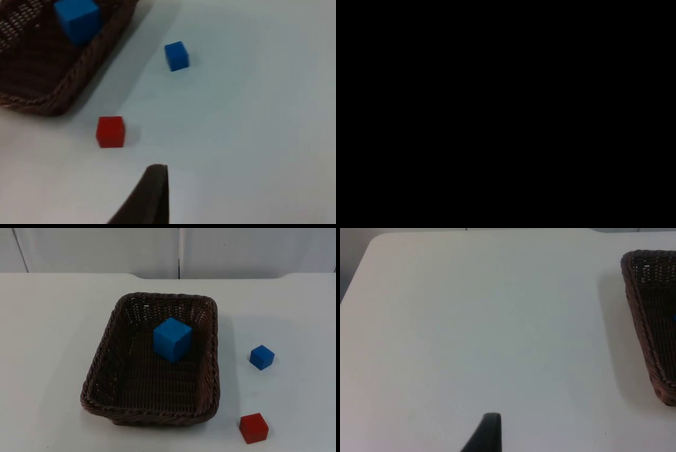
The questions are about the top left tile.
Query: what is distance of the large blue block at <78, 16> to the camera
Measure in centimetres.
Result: 53.0 cm
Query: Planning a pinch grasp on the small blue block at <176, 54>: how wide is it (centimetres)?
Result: 3.2 cm
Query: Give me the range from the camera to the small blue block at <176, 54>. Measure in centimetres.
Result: 52.2 cm
